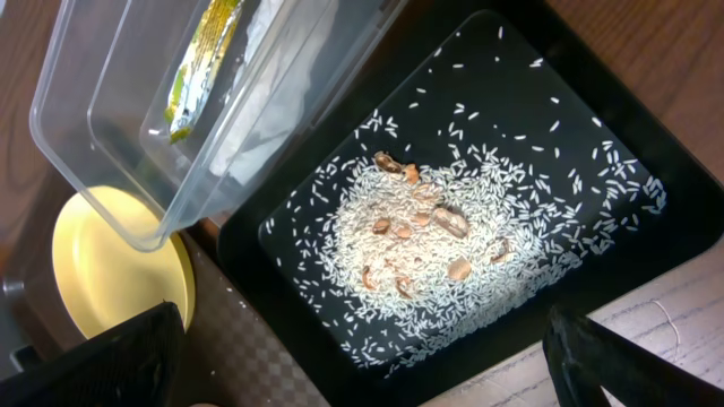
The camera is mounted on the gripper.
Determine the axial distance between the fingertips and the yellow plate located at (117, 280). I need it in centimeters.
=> 23.7 cm
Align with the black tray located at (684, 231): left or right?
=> Right
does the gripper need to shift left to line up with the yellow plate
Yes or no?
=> Yes
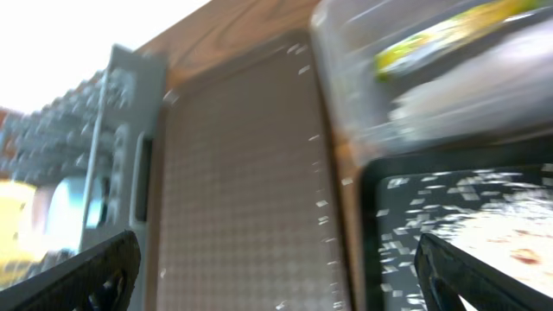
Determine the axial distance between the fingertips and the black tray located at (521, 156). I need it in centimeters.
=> 12.4 cm
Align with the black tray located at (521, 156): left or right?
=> Right
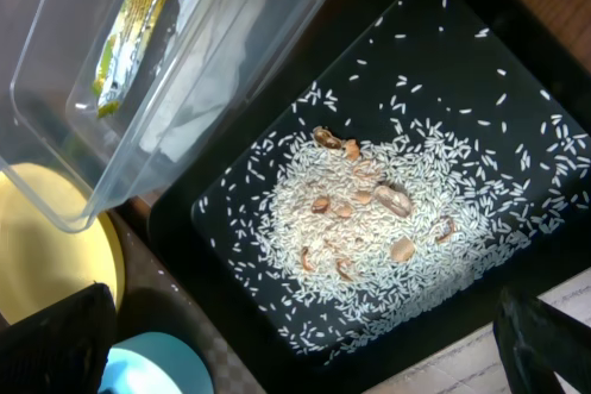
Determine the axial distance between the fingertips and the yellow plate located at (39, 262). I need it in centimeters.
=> 23.6 cm
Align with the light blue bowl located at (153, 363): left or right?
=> Left
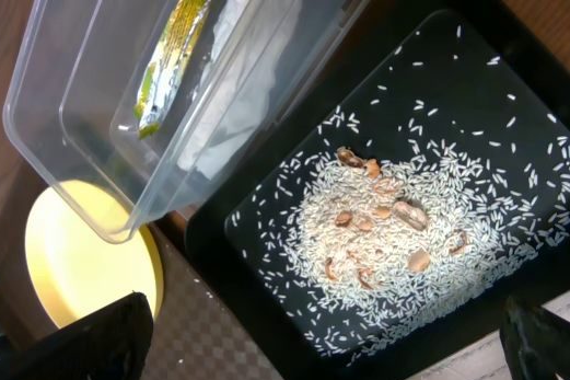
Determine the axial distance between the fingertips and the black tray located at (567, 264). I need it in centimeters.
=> 10.8 cm
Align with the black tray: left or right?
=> Right
